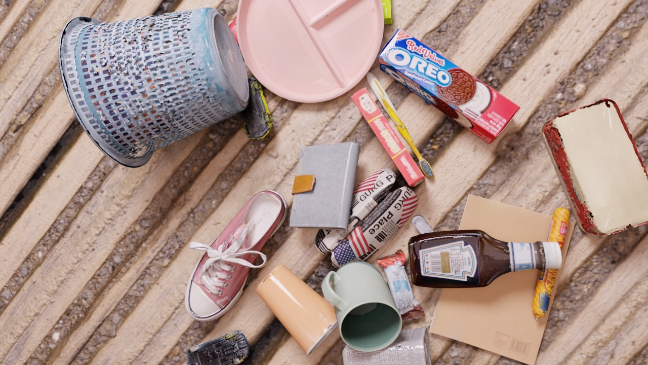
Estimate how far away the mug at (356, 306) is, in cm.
64.1
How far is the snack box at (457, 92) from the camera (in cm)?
67.5
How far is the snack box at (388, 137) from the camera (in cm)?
67.8
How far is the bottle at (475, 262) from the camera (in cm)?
63.9
